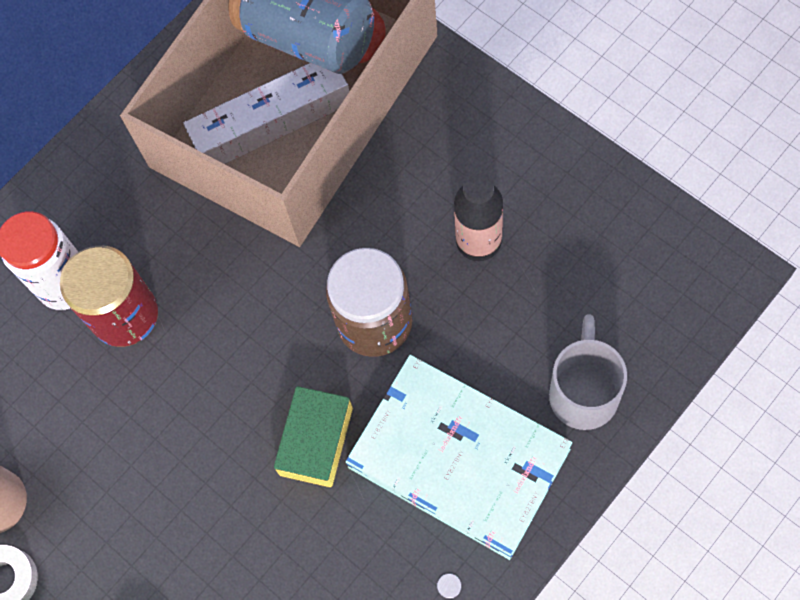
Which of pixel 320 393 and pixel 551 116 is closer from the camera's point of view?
pixel 320 393

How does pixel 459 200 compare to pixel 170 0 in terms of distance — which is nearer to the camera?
pixel 459 200

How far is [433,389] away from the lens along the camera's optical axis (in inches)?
49.41

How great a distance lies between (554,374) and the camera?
120.5 cm

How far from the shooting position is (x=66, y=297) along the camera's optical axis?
1228 millimetres

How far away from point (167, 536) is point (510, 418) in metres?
0.364

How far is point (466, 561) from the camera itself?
122.4 centimetres

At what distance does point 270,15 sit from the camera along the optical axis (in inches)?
51.60

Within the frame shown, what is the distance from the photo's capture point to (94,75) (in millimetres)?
1919

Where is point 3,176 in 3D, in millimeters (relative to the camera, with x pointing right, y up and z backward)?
(-603, 188, -1894)

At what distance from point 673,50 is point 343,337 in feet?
3.845

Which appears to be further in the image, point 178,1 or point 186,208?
point 178,1

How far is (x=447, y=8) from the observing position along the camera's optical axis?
225.9 cm

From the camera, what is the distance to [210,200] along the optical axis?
4.516 feet

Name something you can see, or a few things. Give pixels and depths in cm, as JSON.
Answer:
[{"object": "can", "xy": [109, 296], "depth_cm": 122.5}, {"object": "mug", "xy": [587, 381], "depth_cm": 127.5}]

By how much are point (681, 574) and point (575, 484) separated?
0.731 meters

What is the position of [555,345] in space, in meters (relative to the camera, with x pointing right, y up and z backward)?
(0.162, -0.047, -1.294)

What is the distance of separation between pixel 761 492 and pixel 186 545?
1029 millimetres
